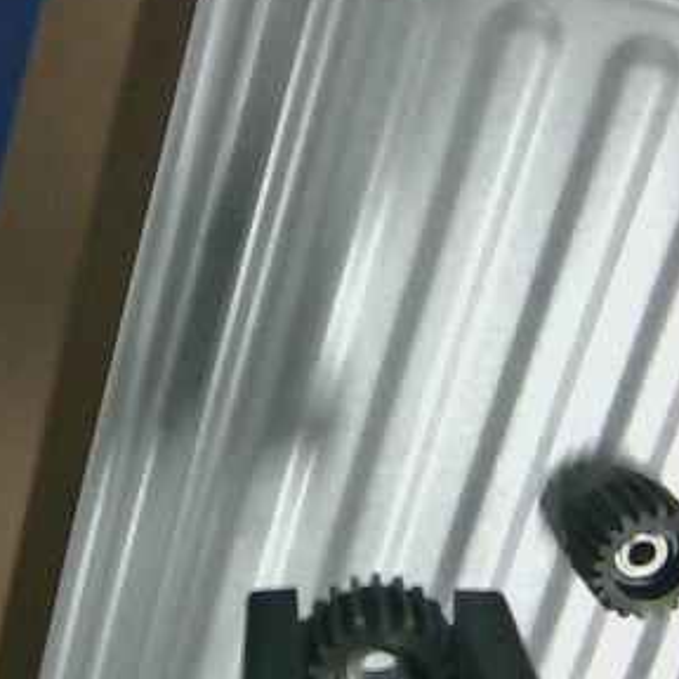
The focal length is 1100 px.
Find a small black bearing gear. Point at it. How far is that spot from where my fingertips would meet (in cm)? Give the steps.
Where the fingertips would meet: pixel (375, 661), depth ≈ 16.0 cm
Small black bearing gear: pixel (380, 677), depth ≈ 14.5 cm
Forward = object depth − fingertip depth = 14.5 − 16.0 = -1.5 cm
Right of the fingertips ≈ 0.0 cm
Down from the fingertips ≈ -0.3 cm
Straight-line distance = √(forward² + right² + down²) = √((-1.5)² + 0.0² + (-0.3)²) = 1.5 cm
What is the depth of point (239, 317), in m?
0.179
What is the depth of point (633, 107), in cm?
17.4
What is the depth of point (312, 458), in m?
0.186
